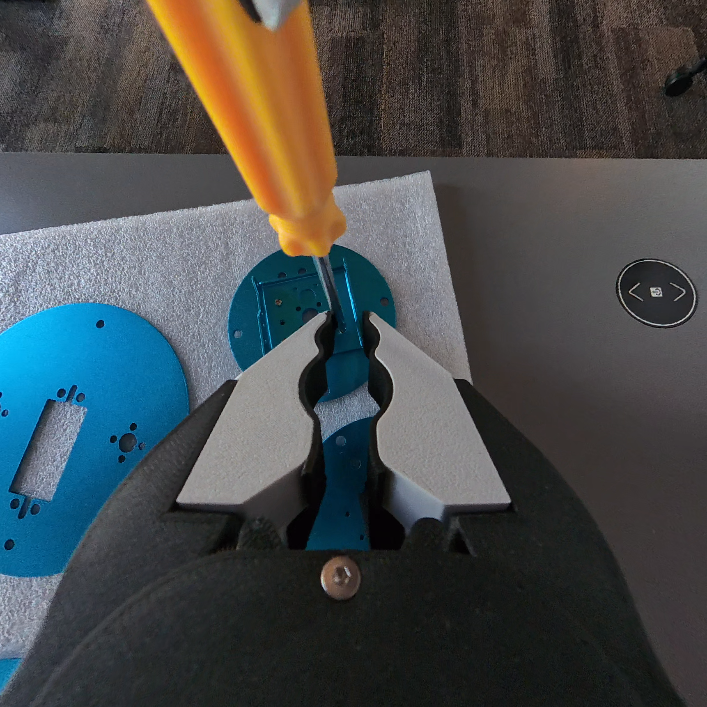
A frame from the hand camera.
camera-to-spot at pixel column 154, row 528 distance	0.061 m.
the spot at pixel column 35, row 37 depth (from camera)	1.194 m.
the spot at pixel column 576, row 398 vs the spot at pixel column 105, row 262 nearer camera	The spot at pixel column 576, row 398.
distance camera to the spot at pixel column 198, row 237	0.172 m.
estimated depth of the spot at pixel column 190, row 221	0.175 m.
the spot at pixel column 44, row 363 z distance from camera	0.159 m.
